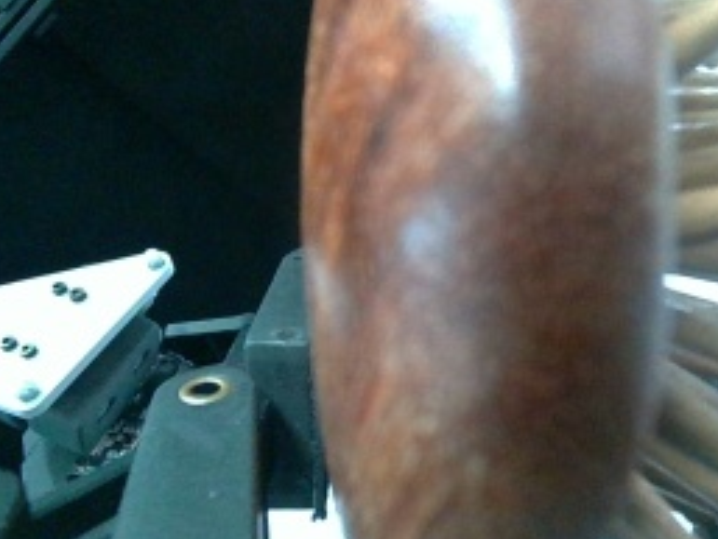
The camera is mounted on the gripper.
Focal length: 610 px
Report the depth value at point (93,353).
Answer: 21.4 cm
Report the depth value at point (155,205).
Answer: 112.0 cm
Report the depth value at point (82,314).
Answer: 21.6 cm
